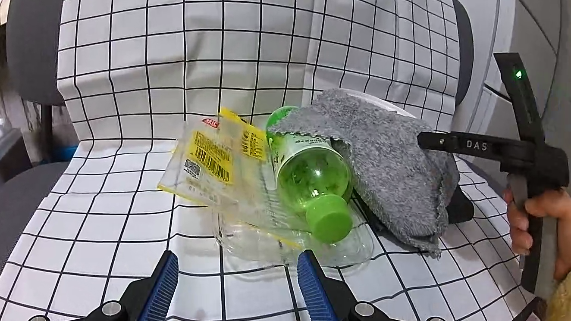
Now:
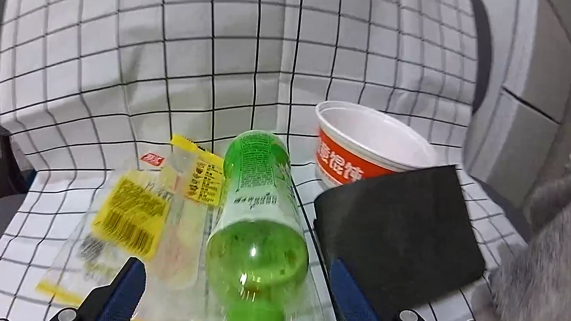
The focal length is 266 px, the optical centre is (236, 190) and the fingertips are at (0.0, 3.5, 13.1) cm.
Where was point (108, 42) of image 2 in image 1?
[174, 25]
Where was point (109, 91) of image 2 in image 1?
[171, 66]
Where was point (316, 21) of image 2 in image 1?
[335, 25]
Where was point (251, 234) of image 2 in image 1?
[312, 162]
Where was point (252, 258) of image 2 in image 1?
[316, 177]
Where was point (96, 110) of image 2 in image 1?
[154, 82]
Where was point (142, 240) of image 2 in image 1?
[222, 173]
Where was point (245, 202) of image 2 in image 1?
[303, 142]
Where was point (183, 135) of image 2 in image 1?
[229, 109]
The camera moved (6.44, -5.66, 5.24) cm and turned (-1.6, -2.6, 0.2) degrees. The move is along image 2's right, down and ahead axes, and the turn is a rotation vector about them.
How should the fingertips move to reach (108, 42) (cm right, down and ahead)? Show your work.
In image 1: (174, 25)
Lens distortion: too large to triangulate
Depth ≈ 21.1 cm
Right of the camera ≈ -12.6 cm
Down from the camera ≈ -14.7 cm
Offset = (right, down, depth) - fingertips = (-12.6, -14.7, 21.1) - (0.0, 3.5, 13.1) = (-12.6, -18.2, 8.0) cm
Between the fingers? no
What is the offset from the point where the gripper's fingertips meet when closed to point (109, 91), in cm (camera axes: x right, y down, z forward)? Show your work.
In image 1: (171, 66)
Lens distortion: too large to triangulate
Depth ≈ 23.8 cm
Right of the camera ≈ -13.1 cm
Down from the camera ≈ -10.2 cm
Offset = (right, down, depth) - fingertips = (-13.1, -10.2, 23.8) - (0.0, 3.5, 13.1) = (-13.1, -13.7, 10.7) cm
Between the fingers? no
